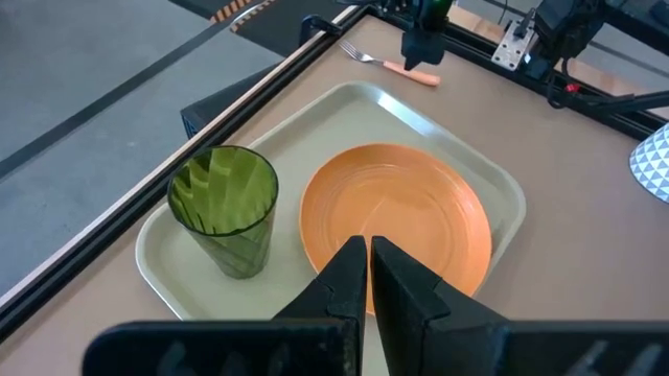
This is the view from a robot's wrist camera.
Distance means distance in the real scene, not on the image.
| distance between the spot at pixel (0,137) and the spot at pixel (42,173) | 1 ft |
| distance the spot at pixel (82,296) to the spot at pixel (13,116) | 6 ft |
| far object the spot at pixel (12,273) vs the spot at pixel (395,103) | The spot at pixel (12,273) |
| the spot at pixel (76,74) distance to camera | 6 ft |
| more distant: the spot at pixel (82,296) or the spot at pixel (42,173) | The spot at pixel (42,173) |
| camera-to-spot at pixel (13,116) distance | 5 ft |
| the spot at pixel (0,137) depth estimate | 5 ft |
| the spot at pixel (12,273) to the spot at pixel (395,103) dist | 5 ft |
